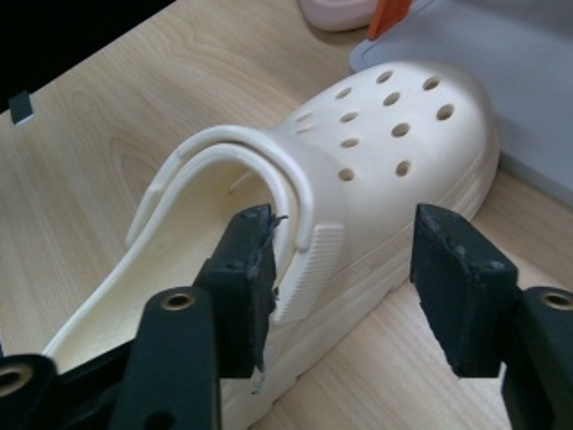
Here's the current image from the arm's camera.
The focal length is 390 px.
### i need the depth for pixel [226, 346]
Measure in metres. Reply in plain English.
The estimated depth of pixel [226, 346] from the camera is 0.075 metres.

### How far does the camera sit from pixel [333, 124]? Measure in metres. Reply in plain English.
Seen from the camera, pixel [333, 124] lies at a depth of 0.176 metres.

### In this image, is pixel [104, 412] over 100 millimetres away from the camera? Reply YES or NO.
NO

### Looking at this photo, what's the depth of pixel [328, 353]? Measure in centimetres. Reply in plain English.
The z-distance from the camera to pixel [328, 353] is 19.0 centimetres.

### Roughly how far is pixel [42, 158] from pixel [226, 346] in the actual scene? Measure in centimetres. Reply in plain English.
The vector from pixel [42, 158] to pixel [226, 346] has a length of 34.1 centimetres.

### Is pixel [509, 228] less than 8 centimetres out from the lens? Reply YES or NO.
NO

